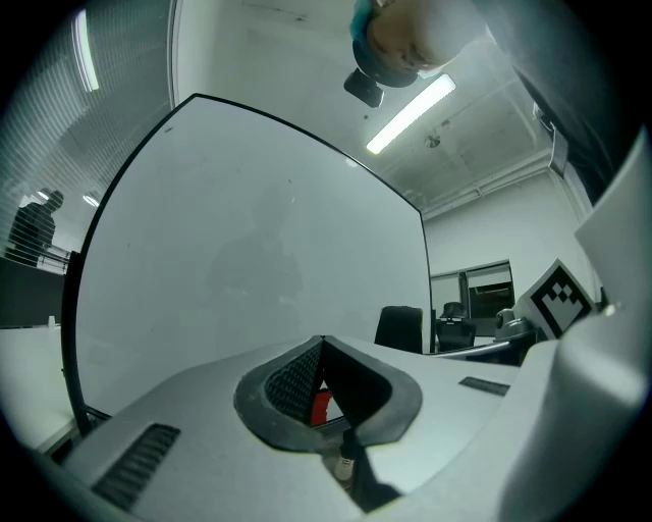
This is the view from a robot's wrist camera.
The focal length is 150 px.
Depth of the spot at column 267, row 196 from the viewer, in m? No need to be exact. about 0.30m
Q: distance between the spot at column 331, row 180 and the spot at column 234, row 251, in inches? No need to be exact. about 12in
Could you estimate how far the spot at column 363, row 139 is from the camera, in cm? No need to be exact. about 200cm
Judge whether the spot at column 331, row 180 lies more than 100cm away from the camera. nope
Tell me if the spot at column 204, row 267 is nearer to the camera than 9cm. nope
